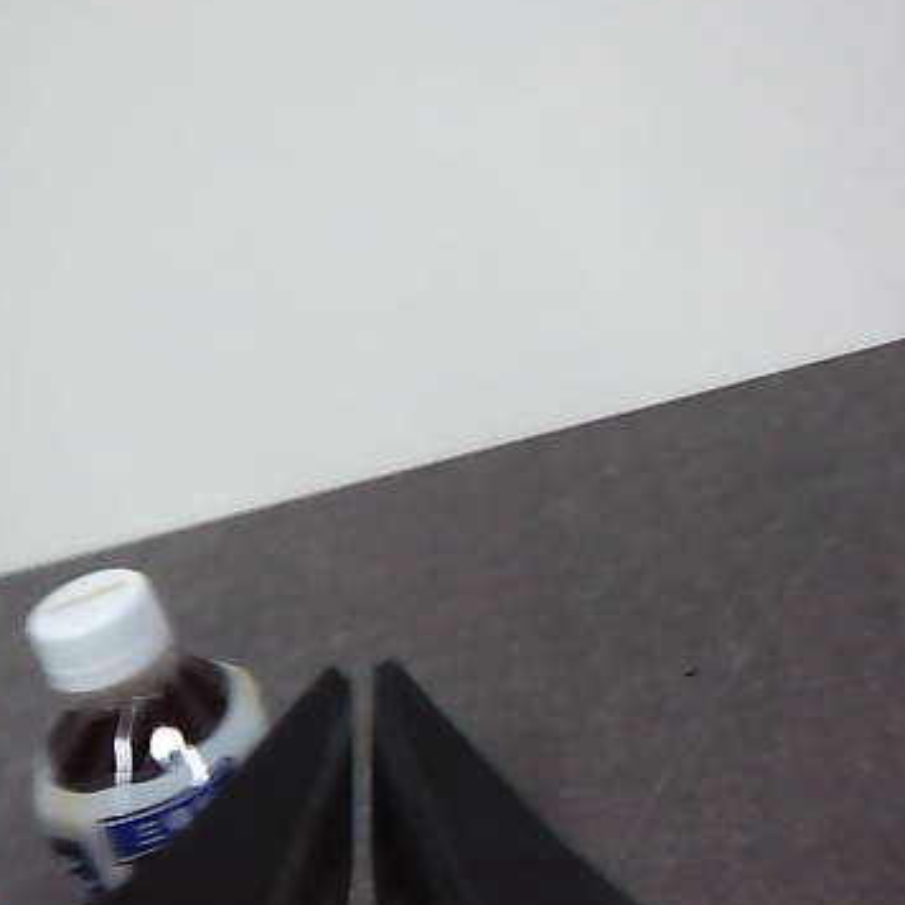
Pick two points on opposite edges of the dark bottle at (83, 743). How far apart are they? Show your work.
Actual size ≈ 4.9 cm
Edges: (33, 799), (176, 644)
Size in pixels = √((176 − 33)² + (799 − 644)²) = 211 px
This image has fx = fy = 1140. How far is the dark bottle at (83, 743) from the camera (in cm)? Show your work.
Distance = focal length × actual size ÷ size in pixels = 1140 × 4.9 ÷ 211 = 26.5 cm
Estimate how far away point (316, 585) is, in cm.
68.0
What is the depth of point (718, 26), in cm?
65.9
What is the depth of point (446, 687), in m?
0.553
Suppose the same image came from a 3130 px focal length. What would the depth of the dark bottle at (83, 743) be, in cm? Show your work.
Distance = focal length × actual size ÷ size in pixels = 3130 × 4.9 ÷ 211 = 72.7 cm
